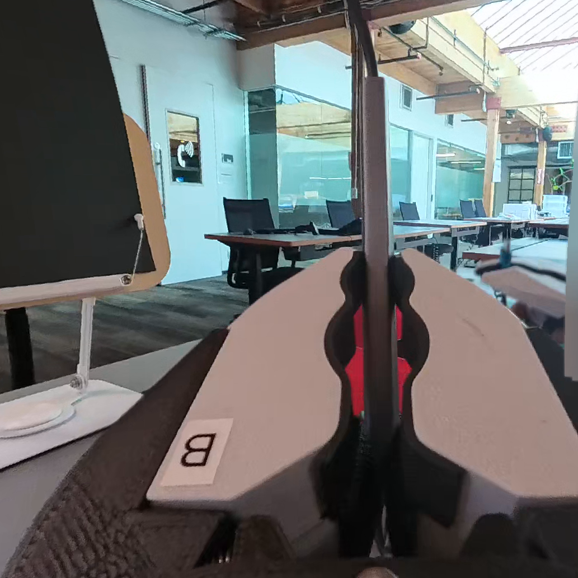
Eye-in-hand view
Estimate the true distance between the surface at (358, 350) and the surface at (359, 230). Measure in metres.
Around 2.783 metres, point to point.
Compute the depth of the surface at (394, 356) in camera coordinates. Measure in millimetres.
Its depth is about 115 millimetres.
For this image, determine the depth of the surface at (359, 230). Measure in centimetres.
The depth is 317.0 centimetres.
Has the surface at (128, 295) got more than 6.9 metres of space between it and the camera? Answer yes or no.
no
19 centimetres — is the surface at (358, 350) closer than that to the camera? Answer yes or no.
no
